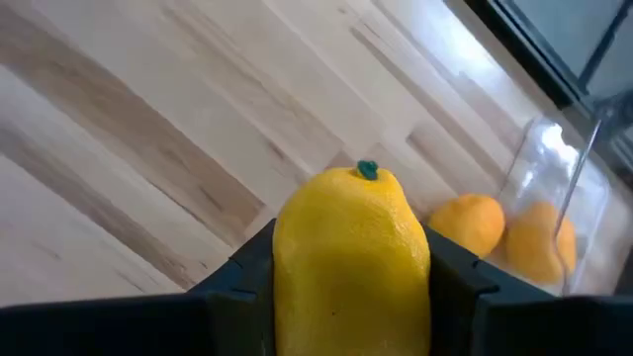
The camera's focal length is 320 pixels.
depth reading for pixel [318, 94]	29.6 cm
depth reading for pixel [346, 151]	29.9 cm
depth reading for pixel [326, 211]	7.9 cm
